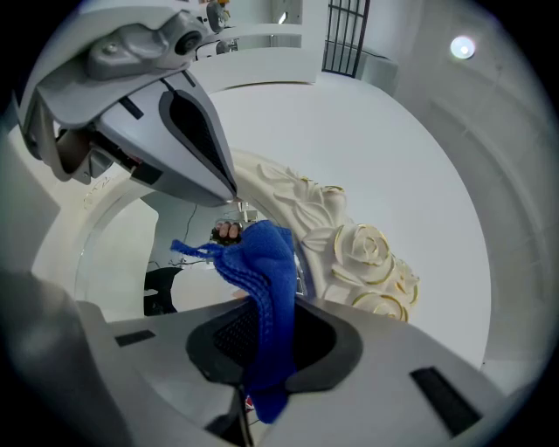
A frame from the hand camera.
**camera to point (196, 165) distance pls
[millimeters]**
Around 65 mm.

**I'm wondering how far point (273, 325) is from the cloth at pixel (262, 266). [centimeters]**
Best guess: 4.1 cm.

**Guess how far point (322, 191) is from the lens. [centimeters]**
Estimated at 11.6 cm.

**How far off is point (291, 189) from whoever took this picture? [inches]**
It's about 5.2 in away.

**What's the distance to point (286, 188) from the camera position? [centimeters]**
Its depth is about 13.4 cm.

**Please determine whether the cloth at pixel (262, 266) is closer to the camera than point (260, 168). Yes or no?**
yes

